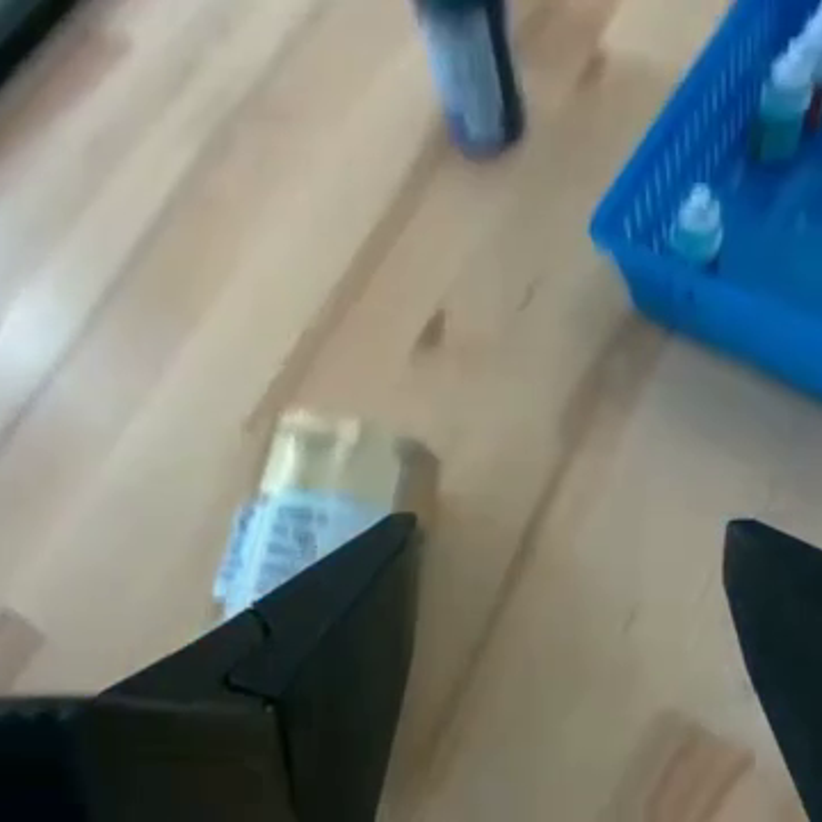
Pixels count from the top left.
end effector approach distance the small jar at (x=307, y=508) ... 3 inches
